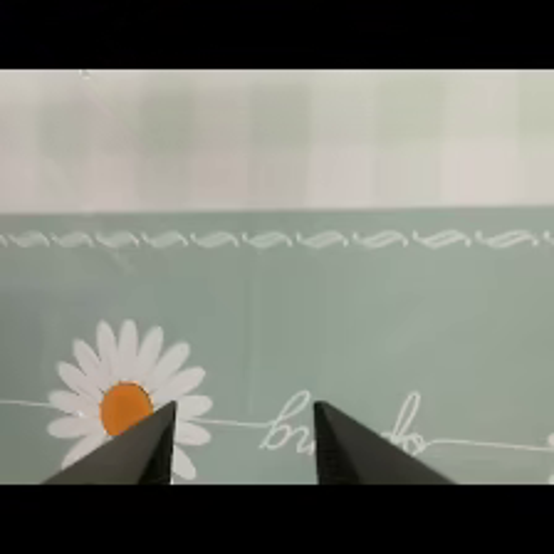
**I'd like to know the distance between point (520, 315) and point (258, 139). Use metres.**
0.196 metres.

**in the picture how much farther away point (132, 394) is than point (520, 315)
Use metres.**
0.064 metres.

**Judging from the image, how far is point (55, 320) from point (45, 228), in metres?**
0.069 metres.

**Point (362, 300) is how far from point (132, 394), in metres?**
0.167 metres.

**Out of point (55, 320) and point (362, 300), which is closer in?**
Point (362, 300).

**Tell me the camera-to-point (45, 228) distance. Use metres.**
0.421 metres.

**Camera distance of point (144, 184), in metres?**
0.400 metres.

